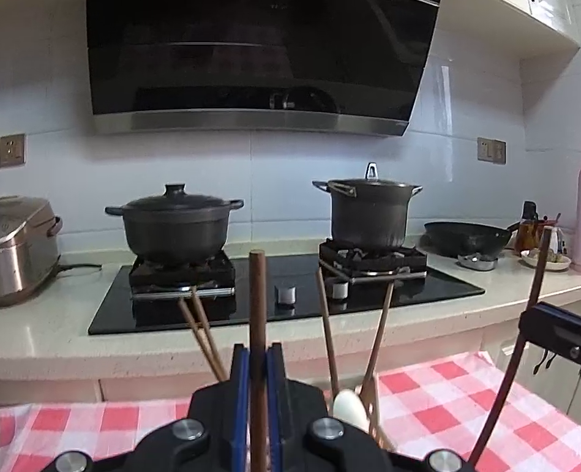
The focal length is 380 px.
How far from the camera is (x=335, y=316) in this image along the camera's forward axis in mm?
644

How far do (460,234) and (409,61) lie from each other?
1.771ft

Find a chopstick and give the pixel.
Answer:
[257,430]

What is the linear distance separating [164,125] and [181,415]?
723mm

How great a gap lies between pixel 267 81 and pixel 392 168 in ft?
1.76

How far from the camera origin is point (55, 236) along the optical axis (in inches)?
31.63

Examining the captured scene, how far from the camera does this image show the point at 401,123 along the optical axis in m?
1.10

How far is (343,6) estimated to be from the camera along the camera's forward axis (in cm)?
82.9

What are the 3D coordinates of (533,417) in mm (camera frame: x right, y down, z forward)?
(383, 267, 445)

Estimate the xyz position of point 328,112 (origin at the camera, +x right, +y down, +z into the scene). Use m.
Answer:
(0.110, -0.348, 1.025)

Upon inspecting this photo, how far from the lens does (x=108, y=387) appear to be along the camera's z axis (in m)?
0.50

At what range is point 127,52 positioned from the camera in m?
0.77

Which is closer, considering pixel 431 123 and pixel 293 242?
pixel 293 242

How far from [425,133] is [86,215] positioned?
3.761ft

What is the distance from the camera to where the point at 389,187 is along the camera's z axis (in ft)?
2.71

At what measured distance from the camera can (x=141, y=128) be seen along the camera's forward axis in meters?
0.91

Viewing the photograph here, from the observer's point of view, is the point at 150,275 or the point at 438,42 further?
the point at 438,42

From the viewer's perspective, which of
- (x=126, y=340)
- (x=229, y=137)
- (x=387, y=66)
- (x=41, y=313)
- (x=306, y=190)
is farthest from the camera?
(x=306, y=190)
